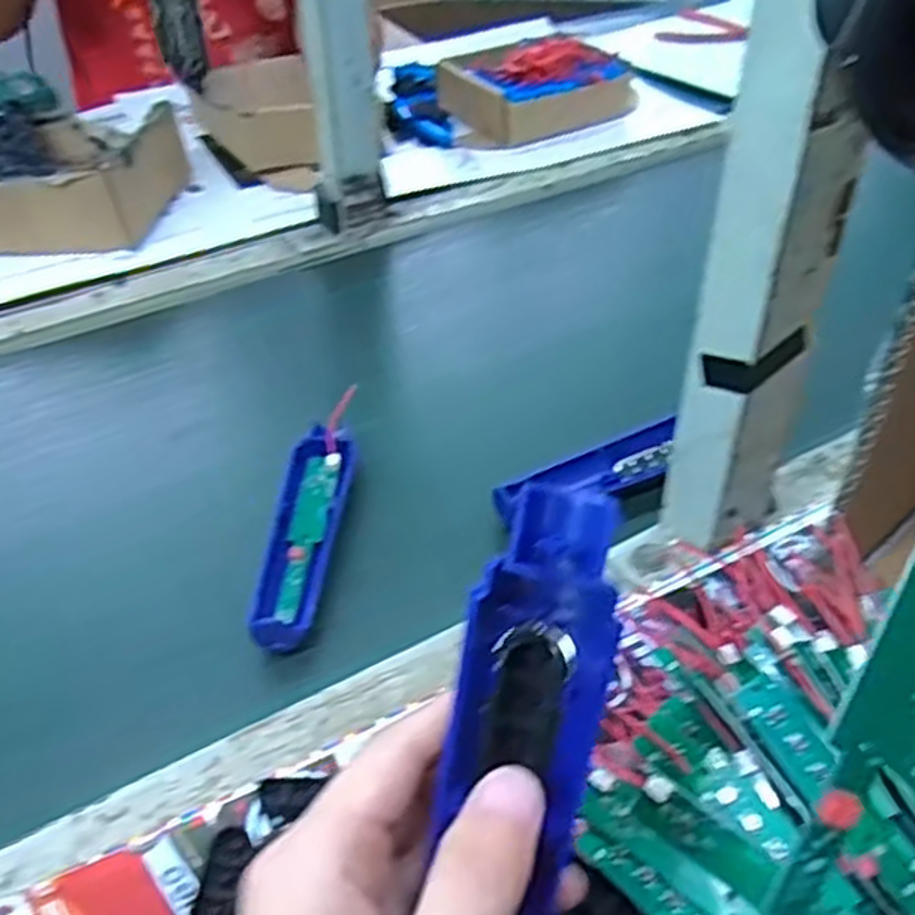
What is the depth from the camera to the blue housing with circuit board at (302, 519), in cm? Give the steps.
Edge pixels: (352, 385), (281, 654)
Actual span parallel to the image plane ~ 16.2 cm
Apparent span = sqrt((352 - 281)**2 + (654 - 385)**2) = 278 px
Focal length ~ 940 px
Distance = focal length * actual span / apparent span = 940 * 16.2 / 278 = 54.8 cm
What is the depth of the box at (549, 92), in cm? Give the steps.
Edge pixels: (443, 108), (627, 65)
Actual span parallel to the image plane ~ 20.5 cm
Apparent span = sqrt((627 - 443)**2 + (108 - 65)**2) = 189 px
Distance = focal length * actual span / apparent span = 940 * 20.5 / 189 = 102.0 cm
